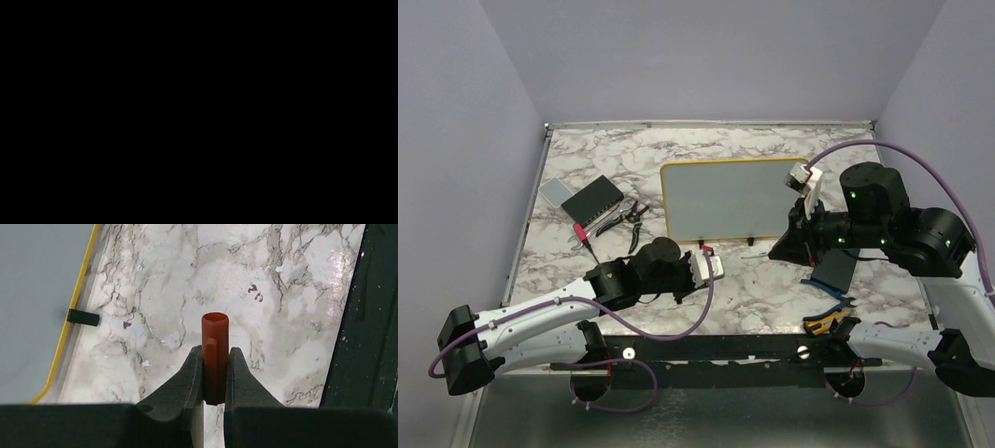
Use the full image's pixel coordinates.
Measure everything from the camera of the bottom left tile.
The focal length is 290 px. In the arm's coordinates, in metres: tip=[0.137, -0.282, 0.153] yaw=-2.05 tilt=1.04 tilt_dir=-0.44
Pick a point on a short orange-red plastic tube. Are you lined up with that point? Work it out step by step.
Short orange-red plastic tube: pixel (213, 330)
Spot straight below the gripper: (219, 354)
Error right in the image ≈ 0.003 m
Error up in the image ≈ 0.007 m
Image right, in the arm's axes = (cos(yaw), sin(yaw)) = (cos(-2.05), sin(-2.05)) = (-0.461, -0.887)
Image up, in the arm's axes = (-sin(yaw), cos(yaw)) = (0.887, -0.461)
Move = error right * image right + error up * image up = 0.003 * (-0.461, -0.887) + 0.007 * (0.887, -0.461) = (0.005, -0.006) m
New position = tip + move = (0.137, -0.282) + (0.005, -0.006) = (0.142, -0.288) m
Length of the move = sqrt(0.005^2 + (-0.006)^2) = 0.008 m
Lined up (within 0.02 m)? 0.008 < 0.02, so yes
